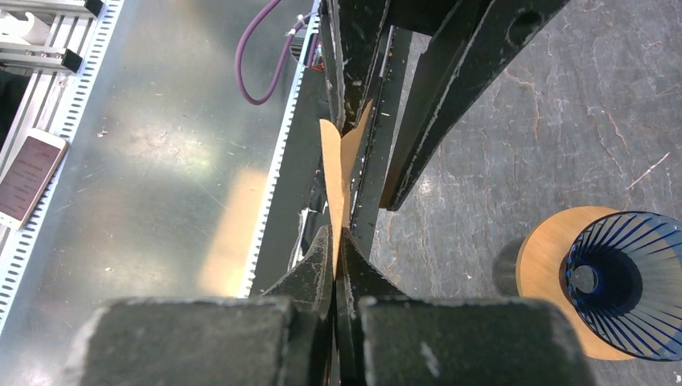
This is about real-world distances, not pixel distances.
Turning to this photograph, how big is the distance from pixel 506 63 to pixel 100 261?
576mm

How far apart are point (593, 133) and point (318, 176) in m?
0.356

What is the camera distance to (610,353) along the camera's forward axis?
0.264 meters

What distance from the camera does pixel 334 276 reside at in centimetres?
9.8

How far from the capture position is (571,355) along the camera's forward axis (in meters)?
0.031

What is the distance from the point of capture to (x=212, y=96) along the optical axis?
525mm

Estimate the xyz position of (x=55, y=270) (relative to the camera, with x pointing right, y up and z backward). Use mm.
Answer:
(-420, -113, -506)

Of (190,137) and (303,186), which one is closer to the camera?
(303,186)

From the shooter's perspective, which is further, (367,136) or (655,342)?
(367,136)

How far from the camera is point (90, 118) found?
55.2cm

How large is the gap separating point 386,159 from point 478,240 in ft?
0.513

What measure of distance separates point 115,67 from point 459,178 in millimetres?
569

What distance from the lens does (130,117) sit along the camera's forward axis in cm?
54.0

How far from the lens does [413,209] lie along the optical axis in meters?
0.449

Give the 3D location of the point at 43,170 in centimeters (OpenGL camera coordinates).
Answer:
(-46.3, 3.6, -53.6)

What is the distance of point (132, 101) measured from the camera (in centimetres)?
54.6

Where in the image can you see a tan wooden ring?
[547,261]

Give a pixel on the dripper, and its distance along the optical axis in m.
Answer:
[623,281], 0.276 m

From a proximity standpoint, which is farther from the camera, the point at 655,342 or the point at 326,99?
the point at 326,99
